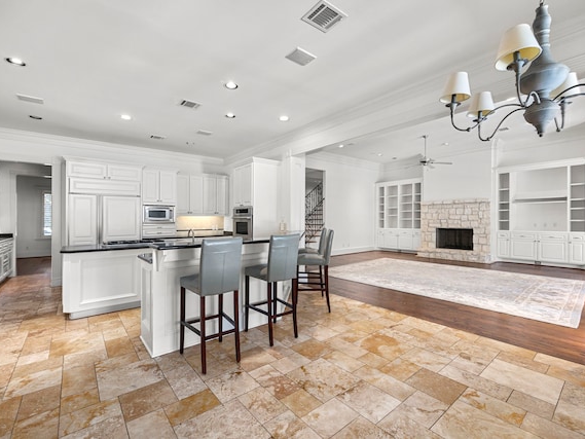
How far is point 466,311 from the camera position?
3.98m

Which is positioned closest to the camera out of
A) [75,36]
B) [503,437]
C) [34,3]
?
[503,437]

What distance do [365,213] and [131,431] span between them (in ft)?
30.8

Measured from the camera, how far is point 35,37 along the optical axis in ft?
8.54

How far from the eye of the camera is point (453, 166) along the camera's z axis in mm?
8620

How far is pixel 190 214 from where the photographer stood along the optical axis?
707 cm

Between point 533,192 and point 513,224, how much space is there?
939 millimetres

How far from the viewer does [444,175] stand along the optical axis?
8.86 meters

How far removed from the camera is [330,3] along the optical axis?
227 cm

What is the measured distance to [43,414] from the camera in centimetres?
184

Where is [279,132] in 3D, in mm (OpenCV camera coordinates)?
(-267, -1689, 5604)

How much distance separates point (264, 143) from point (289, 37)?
371 centimetres

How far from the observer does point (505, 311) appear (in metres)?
3.96

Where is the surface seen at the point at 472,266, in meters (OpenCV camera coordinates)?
(4.47, 1.18, 7.35)

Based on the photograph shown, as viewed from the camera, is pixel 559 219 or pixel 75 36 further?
pixel 559 219

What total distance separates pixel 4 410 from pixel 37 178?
32.3ft

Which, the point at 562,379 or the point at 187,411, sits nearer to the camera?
the point at 187,411

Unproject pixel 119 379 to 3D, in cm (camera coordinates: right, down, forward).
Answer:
(-137, 127, 226)

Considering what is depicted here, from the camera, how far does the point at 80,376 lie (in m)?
2.29

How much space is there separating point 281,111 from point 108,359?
3.84 meters

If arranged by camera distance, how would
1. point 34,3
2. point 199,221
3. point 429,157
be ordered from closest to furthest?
point 34,3, point 199,221, point 429,157

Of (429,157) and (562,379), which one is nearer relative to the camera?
(562,379)

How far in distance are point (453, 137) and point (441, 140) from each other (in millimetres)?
272
